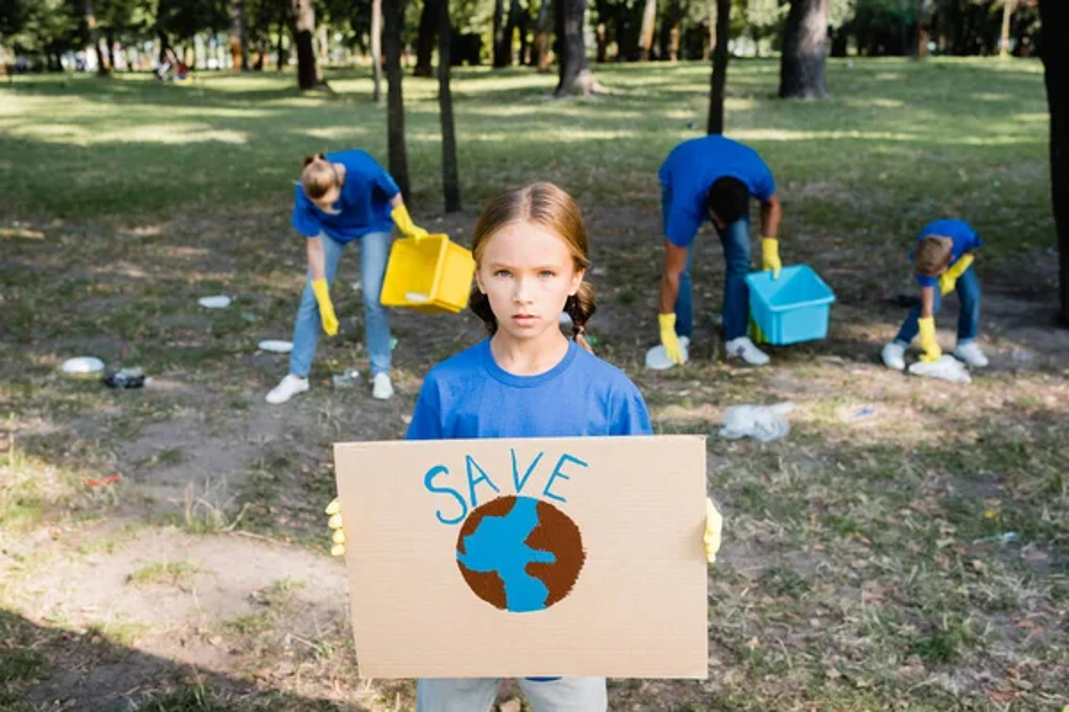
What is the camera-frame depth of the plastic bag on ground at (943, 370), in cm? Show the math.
Opposite edges: (907, 367), (971, 378)
Real size across the line of sight ~ 35.7 cm
Size in pixels = sqrt((971 - 907)**2 + (378 - 367)**2) = 65 px
Focal length ~ 1040 px
Depth = focal length * real size / size in pixels = 1040 * 35.7 / 65 = 571.2 cm
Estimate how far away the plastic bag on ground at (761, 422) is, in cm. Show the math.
Opposite edges: (721, 425), (789, 421)
Real size across the line of sight ~ 33.2 cm
Size in pixels = sqrt((789 - 721)**2 + (425 - 421)**2) = 68 px
Depth = focal length * real size / size in pixels = 1040 * 33.2 / 68 = 507.8 cm
